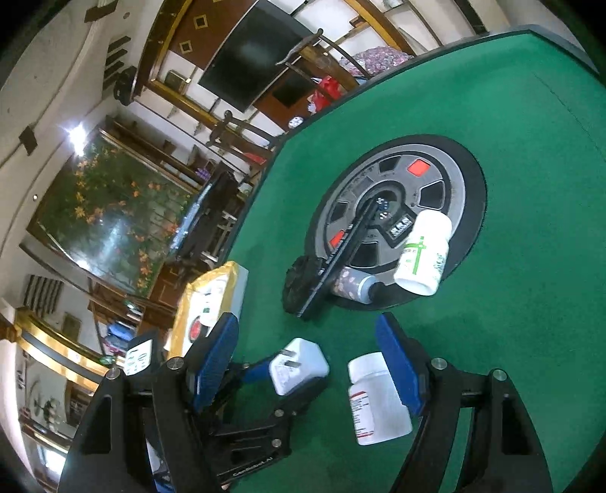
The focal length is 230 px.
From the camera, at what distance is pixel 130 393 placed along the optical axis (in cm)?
5.7

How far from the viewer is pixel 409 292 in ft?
0.58

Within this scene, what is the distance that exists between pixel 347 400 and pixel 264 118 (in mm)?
2864

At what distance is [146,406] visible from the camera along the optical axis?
6.1 centimetres

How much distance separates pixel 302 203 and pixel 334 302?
0.21 metres

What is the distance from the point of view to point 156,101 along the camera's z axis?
2.12 metres

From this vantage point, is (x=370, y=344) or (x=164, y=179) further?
(x=164, y=179)

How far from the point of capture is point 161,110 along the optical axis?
7.480 ft

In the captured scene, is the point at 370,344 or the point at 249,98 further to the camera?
the point at 249,98

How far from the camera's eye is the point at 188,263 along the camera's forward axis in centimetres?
161.8

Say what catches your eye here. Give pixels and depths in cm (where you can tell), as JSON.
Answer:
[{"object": "adapter", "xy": [299, 364], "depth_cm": 17.6}, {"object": "red label", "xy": [362, 414]}]

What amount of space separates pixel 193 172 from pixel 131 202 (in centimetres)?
106.5

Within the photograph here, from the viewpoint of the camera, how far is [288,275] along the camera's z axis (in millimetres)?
269

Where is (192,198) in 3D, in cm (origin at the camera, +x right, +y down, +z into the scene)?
(-169.5, -92.4, 315.6)

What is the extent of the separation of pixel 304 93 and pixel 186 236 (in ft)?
5.82

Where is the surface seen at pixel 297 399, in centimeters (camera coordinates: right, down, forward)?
(-0.5, 10.5, 15.3)

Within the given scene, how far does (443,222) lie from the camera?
0.15m

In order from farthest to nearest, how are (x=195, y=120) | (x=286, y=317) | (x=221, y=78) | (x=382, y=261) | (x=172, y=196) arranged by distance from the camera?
1. (x=172, y=196)
2. (x=195, y=120)
3. (x=221, y=78)
4. (x=286, y=317)
5. (x=382, y=261)
